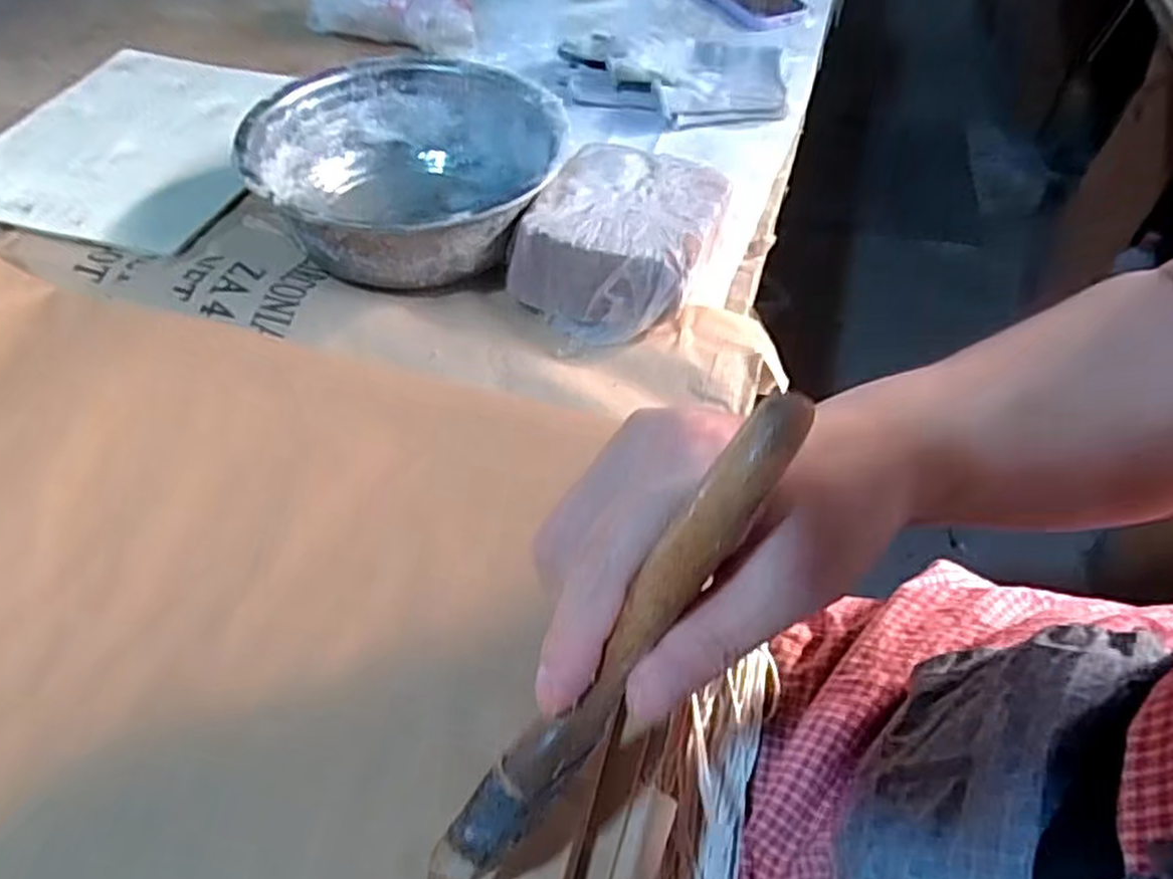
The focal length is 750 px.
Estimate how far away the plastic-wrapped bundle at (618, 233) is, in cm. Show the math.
Endpoints: (694, 161), (571, 343)
True span ≈ 14.9 cm
Span in the image = √((694 − 571)² + (343 − 161)²) = 220 px
Distance = focal length × true span / span in the image = 750 × 14.9 / 220 = 50.8 cm
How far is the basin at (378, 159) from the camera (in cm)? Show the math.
Endpoints: (231, 155), (562, 155)
True span ≈ 23.7 cm
Span in the image = 562 − 231 = 331 px
Distance = focal length × true span / span in the image = 750 × 23.7 / 331 = 53.7 cm
